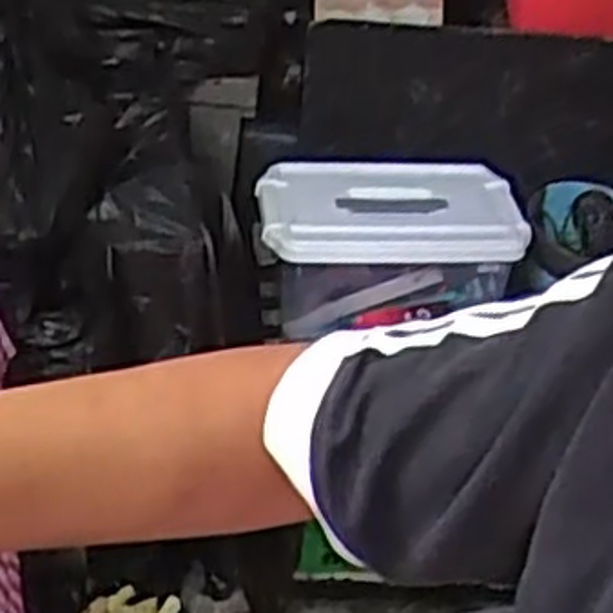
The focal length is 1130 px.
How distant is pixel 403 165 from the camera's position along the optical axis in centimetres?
173.9

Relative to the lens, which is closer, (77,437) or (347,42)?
(77,437)

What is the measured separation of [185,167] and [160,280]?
0.625ft

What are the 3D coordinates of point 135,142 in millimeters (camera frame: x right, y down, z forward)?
(-229, -219, 1524)

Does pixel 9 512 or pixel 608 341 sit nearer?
pixel 608 341

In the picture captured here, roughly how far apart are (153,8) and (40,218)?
22.61 inches

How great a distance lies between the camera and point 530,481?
371 mm

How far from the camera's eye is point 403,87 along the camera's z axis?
1.74 m

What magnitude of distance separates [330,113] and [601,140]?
0.43 metres

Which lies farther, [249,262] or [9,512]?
[249,262]

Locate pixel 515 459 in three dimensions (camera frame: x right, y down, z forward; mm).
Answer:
(68, 50, 365)

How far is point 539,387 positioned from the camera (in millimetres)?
351

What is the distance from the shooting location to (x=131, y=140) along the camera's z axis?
5.009 feet

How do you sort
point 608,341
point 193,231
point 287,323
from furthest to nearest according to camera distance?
point 287,323 → point 193,231 → point 608,341

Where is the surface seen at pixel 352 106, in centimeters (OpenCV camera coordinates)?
(7.1, -30.5, 173.2)

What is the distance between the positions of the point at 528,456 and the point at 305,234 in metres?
1.25

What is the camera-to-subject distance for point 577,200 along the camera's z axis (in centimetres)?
169.4

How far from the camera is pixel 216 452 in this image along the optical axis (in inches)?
16.64

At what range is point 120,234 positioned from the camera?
1323mm

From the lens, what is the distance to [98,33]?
164.1 centimetres

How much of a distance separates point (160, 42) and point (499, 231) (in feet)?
1.91

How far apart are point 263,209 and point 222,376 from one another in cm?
119.9

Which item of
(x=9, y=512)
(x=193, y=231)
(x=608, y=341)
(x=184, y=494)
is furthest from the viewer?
(x=193, y=231)
